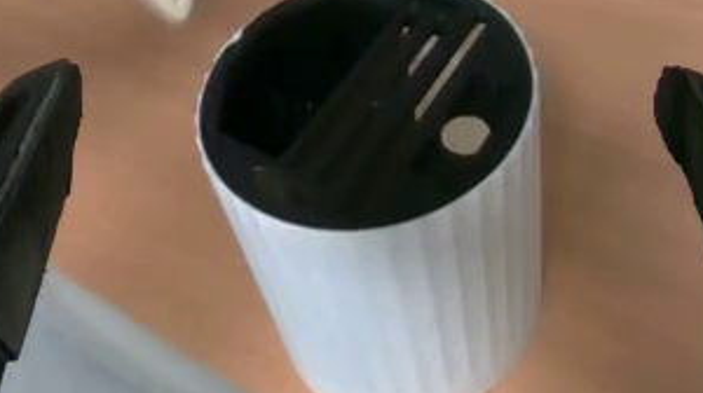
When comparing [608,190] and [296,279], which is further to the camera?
[608,190]

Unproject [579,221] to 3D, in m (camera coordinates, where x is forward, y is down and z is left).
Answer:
(0.497, 0.015, -0.145)

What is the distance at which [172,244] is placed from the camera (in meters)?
0.53

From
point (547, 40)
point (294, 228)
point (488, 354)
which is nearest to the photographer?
point (294, 228)

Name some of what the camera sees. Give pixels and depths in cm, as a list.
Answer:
- holder (378,214): 29.2 cm

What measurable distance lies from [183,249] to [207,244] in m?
0.02

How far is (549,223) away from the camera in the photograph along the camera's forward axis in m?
0.50

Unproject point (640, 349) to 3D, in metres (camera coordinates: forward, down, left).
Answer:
(0.446, 0.085, -0.162)

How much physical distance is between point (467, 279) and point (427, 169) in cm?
5.9

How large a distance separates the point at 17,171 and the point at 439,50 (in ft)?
0.86

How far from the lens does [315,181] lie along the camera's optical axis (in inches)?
11.93

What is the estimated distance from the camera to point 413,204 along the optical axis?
29.3cm

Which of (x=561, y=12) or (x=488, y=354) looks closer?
(x=488, y=354)

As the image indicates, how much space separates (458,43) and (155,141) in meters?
0.32

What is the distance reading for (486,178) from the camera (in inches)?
11.65

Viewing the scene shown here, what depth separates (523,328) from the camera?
0.43 metres

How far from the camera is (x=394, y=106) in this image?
1.055 feet

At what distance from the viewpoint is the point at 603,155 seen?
1.713 feet
